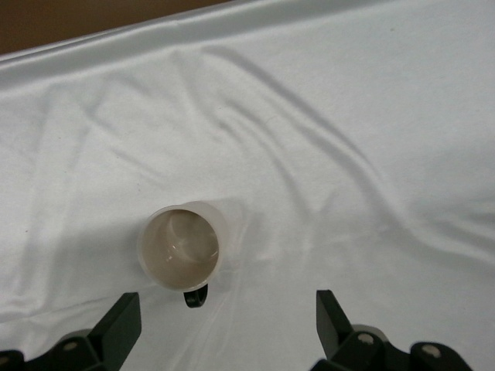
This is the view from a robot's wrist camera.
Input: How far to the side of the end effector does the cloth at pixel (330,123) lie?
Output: 118 mm right
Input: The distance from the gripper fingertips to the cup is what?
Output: 250 mm
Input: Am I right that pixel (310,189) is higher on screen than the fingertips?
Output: yes
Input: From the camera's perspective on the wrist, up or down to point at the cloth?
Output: up
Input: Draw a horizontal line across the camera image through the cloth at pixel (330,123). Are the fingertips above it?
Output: no
